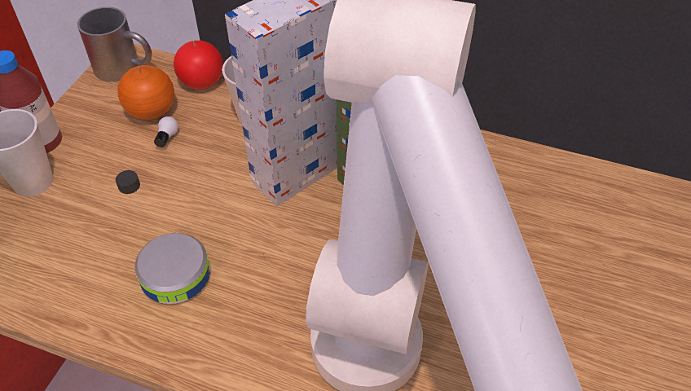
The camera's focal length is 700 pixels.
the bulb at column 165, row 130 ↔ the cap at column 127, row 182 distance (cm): 9.9
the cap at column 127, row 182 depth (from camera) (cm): 93.5
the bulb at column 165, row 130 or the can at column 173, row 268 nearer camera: can
